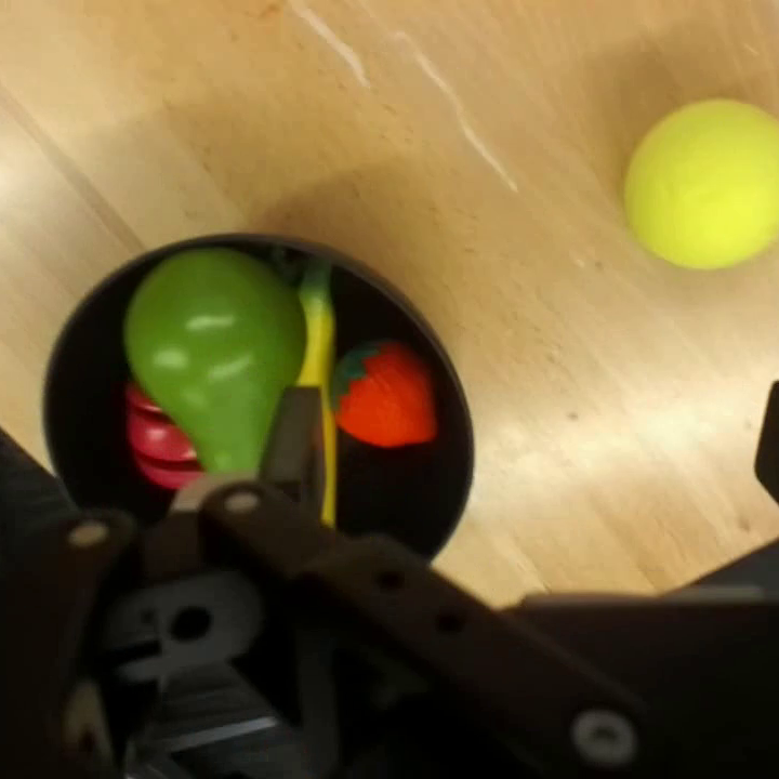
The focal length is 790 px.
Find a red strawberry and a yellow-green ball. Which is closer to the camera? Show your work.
Red strawberry: pixel (388, 394), depth ≈ 32.2 cm
Yellow-green ball: pixel (712, 185), depth ≈ 27.0 cm
Depths: 27.0 < 32.2
Closer to the camera: yellow-green ball
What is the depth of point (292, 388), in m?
0.154
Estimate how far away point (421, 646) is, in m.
0.079
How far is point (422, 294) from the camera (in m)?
0.352
